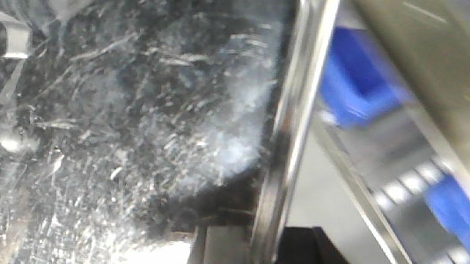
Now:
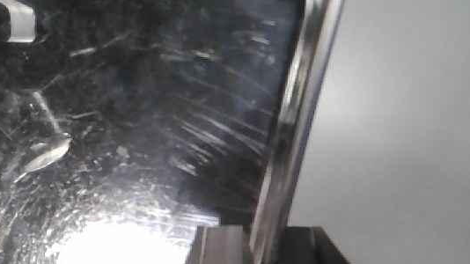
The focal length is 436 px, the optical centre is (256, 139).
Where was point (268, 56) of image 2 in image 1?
[265, 59]
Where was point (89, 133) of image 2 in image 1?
[88, 137]
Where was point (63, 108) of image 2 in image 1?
[62, 113]
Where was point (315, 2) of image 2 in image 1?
[312, 5]
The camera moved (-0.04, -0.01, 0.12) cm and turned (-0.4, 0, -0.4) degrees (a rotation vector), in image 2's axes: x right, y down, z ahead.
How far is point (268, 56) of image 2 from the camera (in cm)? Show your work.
In image 1: (265, 59)
Lens distortion: small
With the camera's turn undone = (265, 59) rotated by (0.4, 0, 0.4) degrees = (266, 56)
Shift in x = 266 - 268 = -2 px, too small to triangulate
Depth ≈ 14.2 cm
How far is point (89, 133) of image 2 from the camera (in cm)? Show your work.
In image 1: (88, 137)
Lens distortion: small
With the camera's turn undone = (88, 137) rotated by (0.4, 0, 0.4) degrees = (88, 133)
Shift in x = 88 - 89 = -1 px, too small to triangulate
Depth ≈ 15.4 cm
